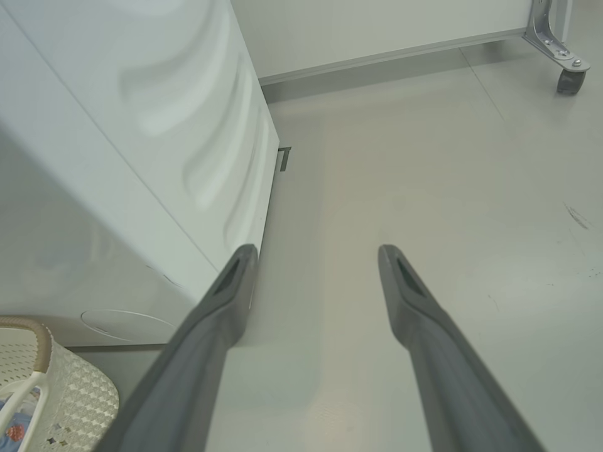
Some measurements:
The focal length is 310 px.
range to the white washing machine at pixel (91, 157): 20.6 cm
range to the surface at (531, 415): 26.9 cm
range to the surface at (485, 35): 71.3 cm
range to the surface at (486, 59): 79.6 cm
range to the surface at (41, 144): 17.4 cm
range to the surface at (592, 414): 25.7 cm
